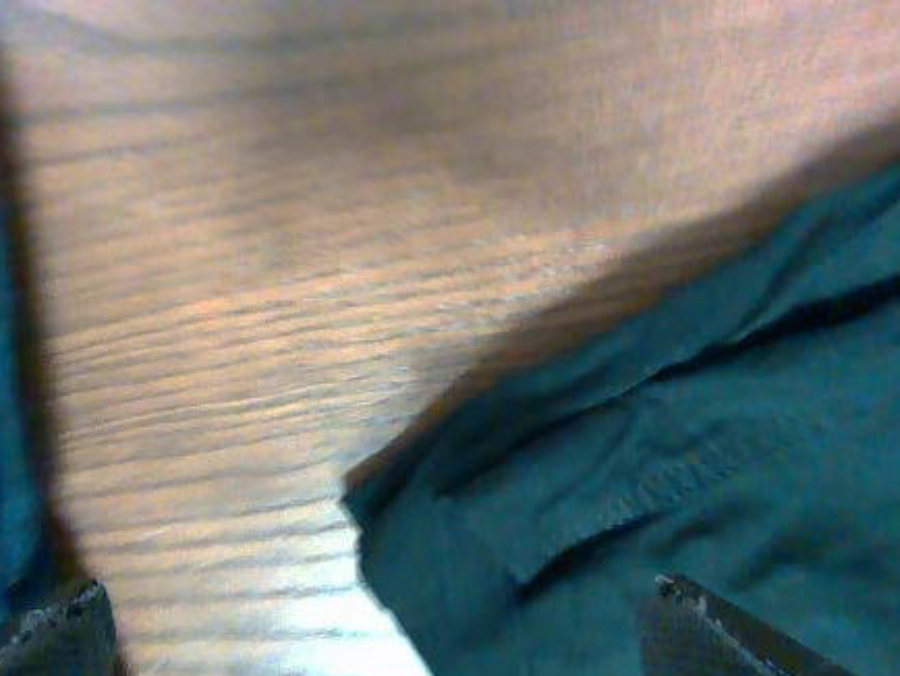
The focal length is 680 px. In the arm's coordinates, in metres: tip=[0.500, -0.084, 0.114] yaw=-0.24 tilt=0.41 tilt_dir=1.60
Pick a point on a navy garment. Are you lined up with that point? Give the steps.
Navy garment: pixel (772, 446)
Going straight down, the gripper lands at: (418, 459)
Gap right in the image ≈ 0.101 m
Gap up in the image ≈ 0.007 m
Image right, in the arm's axes = (cos(yaw), sin(yaw)) = (cos(-0.24), sin(-0.24)) = (0.971, -0.238)
Image up, in the arm's axes = (-sin(yaw), cos(yaw)) = (0.238, 0.971)
Move = gap right * image right + gap up * image up = 0.101 * (0.971, -0.238) + 0.007 * (0.238, 0.971) = (0.100, -0.017) m
New position = tip + move = (0.500, -0.084) + (0.100, -0.017) = (0.600, -0.101) m
Length of the move = sqrt(0.100^2 + (-0.017)^2) = 0.101 m
Lined up (within 0.02 m)? 0.101 >= 0.02, so no
